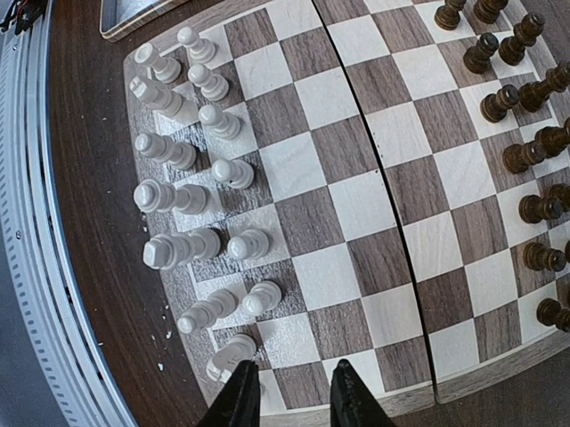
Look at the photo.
Depth reading at the spot at (x=482, y=125)? Roughly is fine.
Answer: 138 mm
Depth reading at the spot at (x=429, y=367)? Roughly is fine.
Answer: 141 mm
Let me check the distance from the spot at (x=292, y=38) to the spot at (x=123, y=134). Roughly is fine.
Answer: 150 mm
In this image, which is closer: the spot at (x=123, y=134) or the spot at (x=195, y=224)?
Answer: The spot at (x=195, y=224)
Checking: how far is the spot at (x=429, y=367) from the spot at (x=482, y=125)? Roughly is fine.
Answer: 137 mm
Are the camera and the spot at (x=81, y=308) separated by more than 400 mm? (yes/no)
Answer: No
What's the distance to the spot at (x=500, y=356) from the camera position? Roughly is fine.
Answer: 132 mm
